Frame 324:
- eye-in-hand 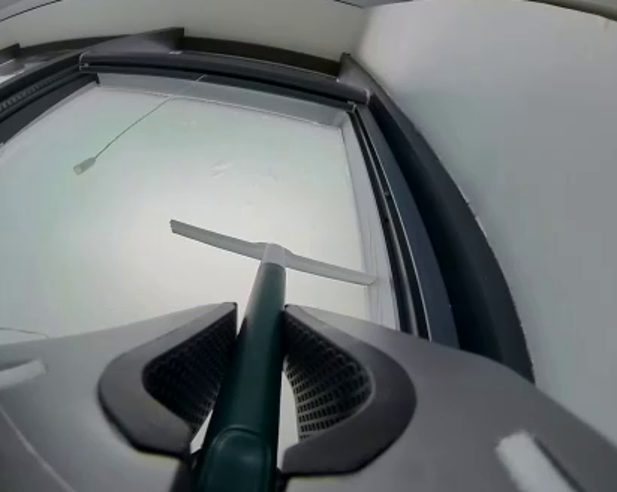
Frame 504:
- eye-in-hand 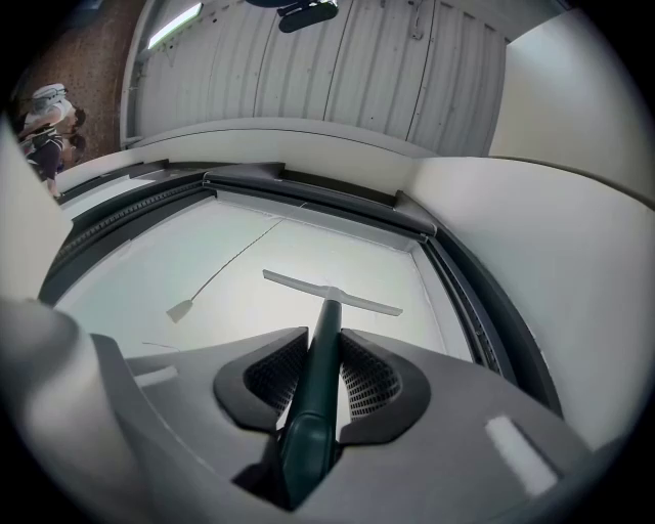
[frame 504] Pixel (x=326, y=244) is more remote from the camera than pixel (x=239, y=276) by 15 centimetres.
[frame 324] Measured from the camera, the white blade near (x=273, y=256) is 16 centimetres away.
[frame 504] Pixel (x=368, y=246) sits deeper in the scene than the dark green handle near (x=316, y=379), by 36 centimetres.
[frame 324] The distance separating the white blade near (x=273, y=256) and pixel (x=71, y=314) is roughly 21 centimetres.
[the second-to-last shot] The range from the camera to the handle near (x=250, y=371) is 9 centimetres.
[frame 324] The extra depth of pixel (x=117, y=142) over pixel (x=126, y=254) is 8 centimetres.
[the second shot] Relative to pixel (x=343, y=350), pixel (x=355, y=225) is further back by 33 centimetres.
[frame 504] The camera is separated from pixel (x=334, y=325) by 11 centimetres.
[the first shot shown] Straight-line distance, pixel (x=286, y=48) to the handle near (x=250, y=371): 125 centimetres.
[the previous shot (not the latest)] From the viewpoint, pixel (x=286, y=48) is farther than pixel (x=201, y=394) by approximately 76 centimetres.
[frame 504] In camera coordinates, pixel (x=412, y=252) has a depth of 44 centimetres.
